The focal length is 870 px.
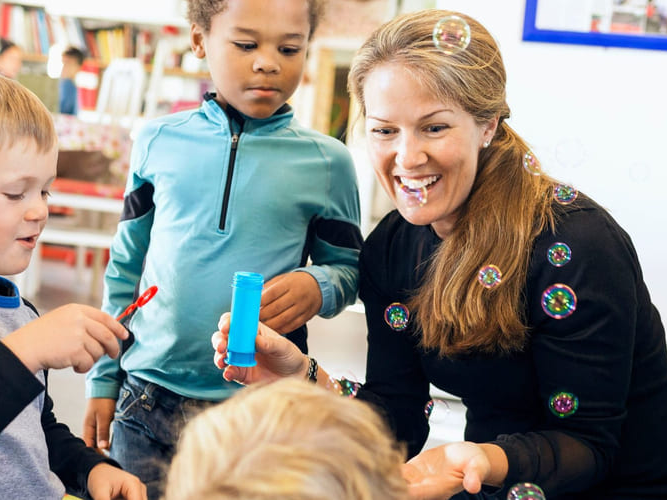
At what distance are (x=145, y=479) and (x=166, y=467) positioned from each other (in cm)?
6

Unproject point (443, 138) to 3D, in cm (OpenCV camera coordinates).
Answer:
(13, -13, 100)

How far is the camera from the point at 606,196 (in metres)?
2.69

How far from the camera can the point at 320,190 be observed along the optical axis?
4.05 ft

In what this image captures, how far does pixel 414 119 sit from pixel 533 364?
0.33m

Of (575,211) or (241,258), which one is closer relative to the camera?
(575,211)

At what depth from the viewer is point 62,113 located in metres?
5.31

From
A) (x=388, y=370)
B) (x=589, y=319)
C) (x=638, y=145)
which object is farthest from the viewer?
(x=638, y=145)

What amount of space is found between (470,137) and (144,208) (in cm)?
53

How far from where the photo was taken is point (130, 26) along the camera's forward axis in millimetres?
5756

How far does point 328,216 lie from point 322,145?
104 millimetres

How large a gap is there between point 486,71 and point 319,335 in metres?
1.30

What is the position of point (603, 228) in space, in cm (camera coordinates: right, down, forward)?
(31, -2, 98)

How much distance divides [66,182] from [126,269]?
2.60 m

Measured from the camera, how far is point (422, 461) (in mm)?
865

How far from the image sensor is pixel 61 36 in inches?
228

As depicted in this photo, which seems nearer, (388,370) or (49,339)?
(49,339)

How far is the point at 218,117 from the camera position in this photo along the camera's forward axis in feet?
4.09

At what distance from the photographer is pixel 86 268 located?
5723 mm

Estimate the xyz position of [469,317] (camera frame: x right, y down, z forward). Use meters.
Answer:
(0.16, 0.08, 1.00)

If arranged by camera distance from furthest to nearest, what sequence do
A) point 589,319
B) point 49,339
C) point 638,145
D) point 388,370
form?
point 638,145 > point 388,370 > point 589,319 > point 49,339

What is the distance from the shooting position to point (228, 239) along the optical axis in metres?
1.19
